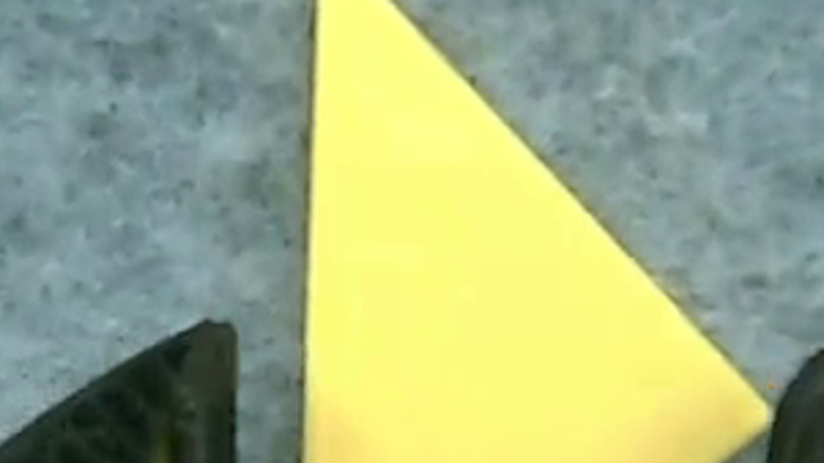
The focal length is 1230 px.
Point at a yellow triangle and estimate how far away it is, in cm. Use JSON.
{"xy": [513, 401], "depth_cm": 12.7}
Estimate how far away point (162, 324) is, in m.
0.14
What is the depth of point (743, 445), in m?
0.13
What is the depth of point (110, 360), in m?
0.14
